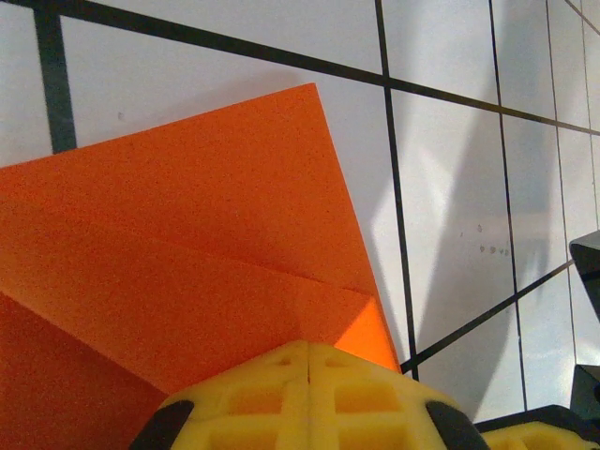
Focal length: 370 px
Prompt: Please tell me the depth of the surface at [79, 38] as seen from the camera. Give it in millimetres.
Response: I'd say 68 mm.

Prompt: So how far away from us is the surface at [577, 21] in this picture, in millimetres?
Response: It's about 309 mm away.

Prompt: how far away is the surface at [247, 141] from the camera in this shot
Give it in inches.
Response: I'd say 3.4 in.

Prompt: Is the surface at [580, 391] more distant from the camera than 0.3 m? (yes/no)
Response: No

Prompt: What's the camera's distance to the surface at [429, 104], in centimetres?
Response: Its depth is about 14.7 cm.

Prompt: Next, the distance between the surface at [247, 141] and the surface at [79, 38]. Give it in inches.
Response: Straight line: 1.5 in.

